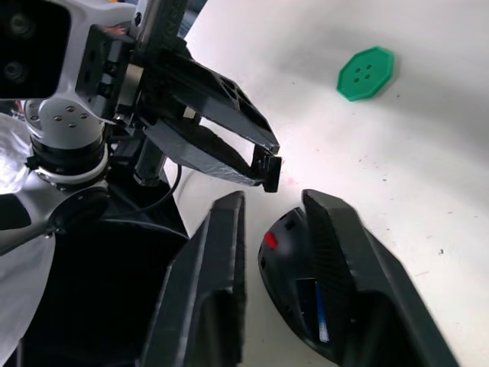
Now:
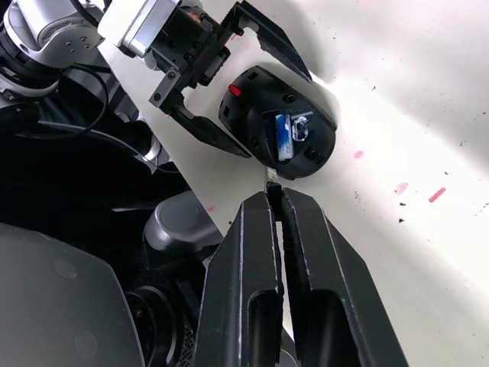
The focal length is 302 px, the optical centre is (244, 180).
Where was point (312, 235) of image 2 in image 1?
on the gripper
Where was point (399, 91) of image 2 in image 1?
[470, 257]
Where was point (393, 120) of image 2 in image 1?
[466, 298]
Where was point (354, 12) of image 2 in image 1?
[402, 150]
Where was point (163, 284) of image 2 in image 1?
out of view
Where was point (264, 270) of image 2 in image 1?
on the gripper
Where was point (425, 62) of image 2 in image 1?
out of view
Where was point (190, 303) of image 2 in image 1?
out of view
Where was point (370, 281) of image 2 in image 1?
on the gripper
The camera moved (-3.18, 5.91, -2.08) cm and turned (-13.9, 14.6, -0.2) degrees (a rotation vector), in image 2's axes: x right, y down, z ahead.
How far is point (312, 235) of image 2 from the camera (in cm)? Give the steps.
Same point in image 1: it moves with the camera, so can't triangulate
Estimated depth ≈ 7.0 cm
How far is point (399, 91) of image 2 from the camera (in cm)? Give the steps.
Same point in image 1: (470, 257)
Lens distortion: small
With the camera's turn undone = (470, 257) rotated by (13.9, -14.6, 0.2) degrees = (363, 177)
Disparity in y = 177 - 91 = 86 px
Pixels from centre = 177 - 180 = -3 px
Depth = (focal length * move down - pixels from centre * move ahead) / disparity = (302 * 5.91 - (-3) * (-2.08)) / 86 = (1784.82 - 6.24) / 86 = 1778.58 / 86 = 20.7 cm
